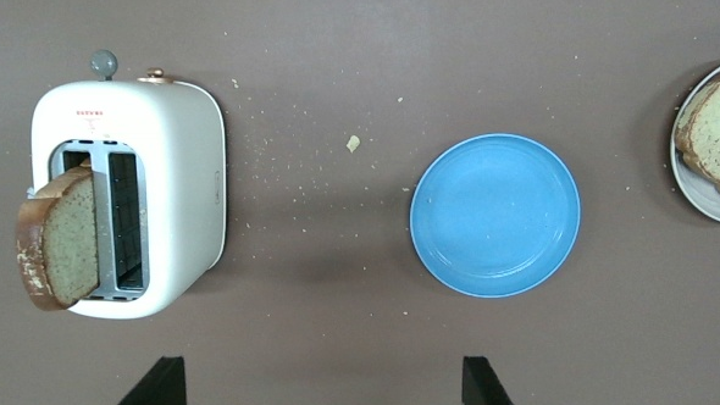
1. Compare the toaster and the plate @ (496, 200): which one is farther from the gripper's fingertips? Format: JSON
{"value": "plate"}
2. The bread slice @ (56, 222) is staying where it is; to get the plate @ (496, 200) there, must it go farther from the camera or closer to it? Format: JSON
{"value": "closer"}
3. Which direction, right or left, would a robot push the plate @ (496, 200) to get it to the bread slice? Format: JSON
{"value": "left"}
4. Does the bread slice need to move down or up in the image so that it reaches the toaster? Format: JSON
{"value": "up"}
